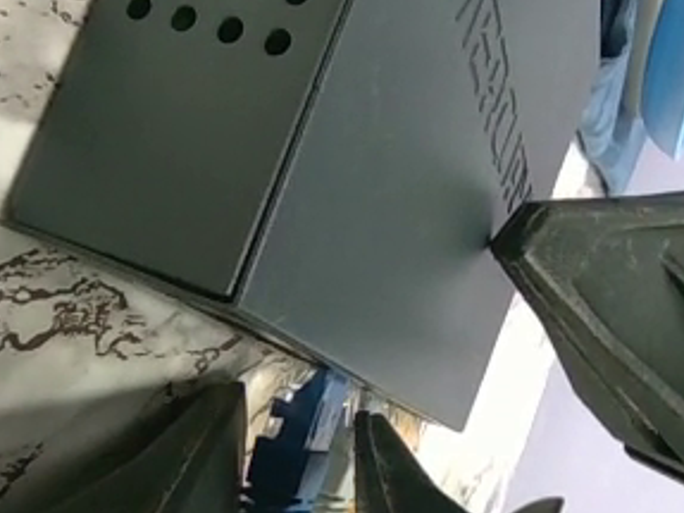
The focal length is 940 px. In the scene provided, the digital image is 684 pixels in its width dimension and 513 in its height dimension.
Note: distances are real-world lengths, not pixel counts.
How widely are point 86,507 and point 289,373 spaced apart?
8.3 cm

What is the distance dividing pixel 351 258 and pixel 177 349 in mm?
37

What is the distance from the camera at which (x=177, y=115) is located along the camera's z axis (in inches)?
3.37

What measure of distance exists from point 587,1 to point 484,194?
0.185 feet

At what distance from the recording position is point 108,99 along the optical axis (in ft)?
0.288

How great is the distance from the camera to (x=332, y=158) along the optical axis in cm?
9.1

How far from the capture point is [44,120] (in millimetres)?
90

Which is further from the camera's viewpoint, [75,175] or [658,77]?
[658,77]

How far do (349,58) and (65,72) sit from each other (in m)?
0.027

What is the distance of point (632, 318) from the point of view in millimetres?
187

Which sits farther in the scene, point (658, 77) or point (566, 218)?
point (658, 77)

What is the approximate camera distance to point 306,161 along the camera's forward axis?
8.5cm

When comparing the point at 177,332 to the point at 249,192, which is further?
the point at 177,332

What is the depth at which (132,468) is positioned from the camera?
10.6 cm

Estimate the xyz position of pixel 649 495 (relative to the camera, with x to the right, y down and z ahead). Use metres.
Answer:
(0.236, 0.183, 0.707)

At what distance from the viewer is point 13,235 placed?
9.1cm

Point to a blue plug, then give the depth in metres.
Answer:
[284,476], 0.140 metres

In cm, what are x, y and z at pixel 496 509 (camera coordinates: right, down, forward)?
(11.2, 18.3, 66.6)
